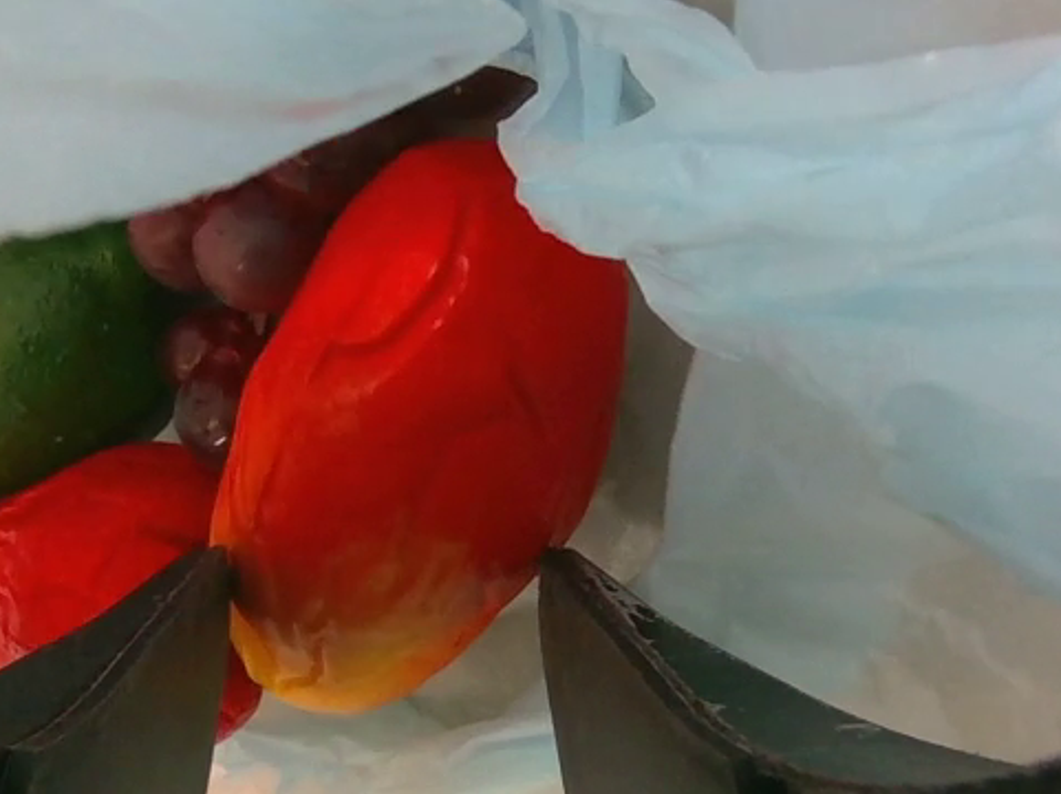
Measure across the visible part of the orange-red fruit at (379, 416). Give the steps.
True span ≈ 5.2 cm
Endpoints: (264, 351), (573, 526)
Span in pixels = √((573 − 264)² + (526 − 351)²) = 355 px
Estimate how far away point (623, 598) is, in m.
0.117
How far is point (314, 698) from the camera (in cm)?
14.5
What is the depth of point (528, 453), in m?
0.131
